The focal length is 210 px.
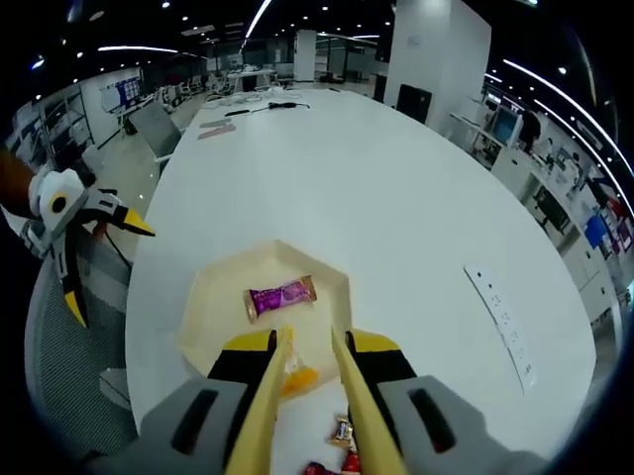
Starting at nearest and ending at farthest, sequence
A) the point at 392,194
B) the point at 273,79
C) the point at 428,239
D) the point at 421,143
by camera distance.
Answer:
the point at 428,239
the point at 392,194
the point at 421,143
the point at 273,79

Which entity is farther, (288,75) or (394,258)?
(288,75)

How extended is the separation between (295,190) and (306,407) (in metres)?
0.376

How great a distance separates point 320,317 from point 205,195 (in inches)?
13.57

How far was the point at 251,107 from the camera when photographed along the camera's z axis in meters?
0.897

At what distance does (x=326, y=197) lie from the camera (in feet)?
1.340

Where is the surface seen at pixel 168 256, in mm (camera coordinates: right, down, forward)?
(-247, 28, 295)

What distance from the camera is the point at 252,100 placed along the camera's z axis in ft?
3.279

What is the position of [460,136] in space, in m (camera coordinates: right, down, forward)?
(2.046, -1.458, 2.113)

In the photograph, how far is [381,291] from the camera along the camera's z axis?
280 mm

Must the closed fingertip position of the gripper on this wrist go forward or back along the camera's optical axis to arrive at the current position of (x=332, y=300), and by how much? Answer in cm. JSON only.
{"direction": "forward", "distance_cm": 13.1}

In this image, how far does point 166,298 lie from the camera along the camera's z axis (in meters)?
0.248

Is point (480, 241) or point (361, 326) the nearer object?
point (361, 326)

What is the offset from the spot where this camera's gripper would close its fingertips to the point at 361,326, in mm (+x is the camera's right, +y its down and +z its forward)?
(49, 54, 118)

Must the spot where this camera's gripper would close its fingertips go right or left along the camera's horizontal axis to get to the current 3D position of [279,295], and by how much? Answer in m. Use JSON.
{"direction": "left", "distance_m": 0.052}

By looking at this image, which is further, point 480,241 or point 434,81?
point 434,81

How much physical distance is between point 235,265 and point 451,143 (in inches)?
40.87

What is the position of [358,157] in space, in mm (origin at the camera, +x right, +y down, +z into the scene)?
(122, -226, 531)

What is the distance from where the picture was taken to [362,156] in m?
0.539

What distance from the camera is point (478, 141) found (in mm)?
2167

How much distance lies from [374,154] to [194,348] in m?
0.614

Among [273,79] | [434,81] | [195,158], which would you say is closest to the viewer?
[195,158]

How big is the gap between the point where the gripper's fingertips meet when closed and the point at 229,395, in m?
0.086

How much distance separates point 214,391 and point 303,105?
3.760 ft

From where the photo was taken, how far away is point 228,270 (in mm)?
269

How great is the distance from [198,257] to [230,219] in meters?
0.095

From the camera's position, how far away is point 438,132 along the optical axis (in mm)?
2085
